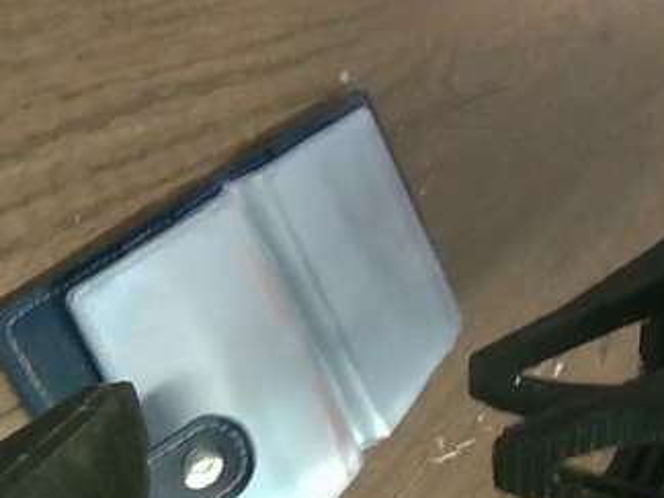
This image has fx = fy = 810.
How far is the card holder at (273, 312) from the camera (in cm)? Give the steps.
Actual span ≈ 9.9 cm
Edge pixels: (168, 206), (340, 490)
Span in the image = √((340 − 168)² + (490 − 206)²) = 332 px
Depth = focal length × actual span / span in the image = 810 × 9.9 / 332 = 24.2 cm
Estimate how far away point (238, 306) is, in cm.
22.7
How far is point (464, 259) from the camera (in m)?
0.34
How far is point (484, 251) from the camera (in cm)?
35.7
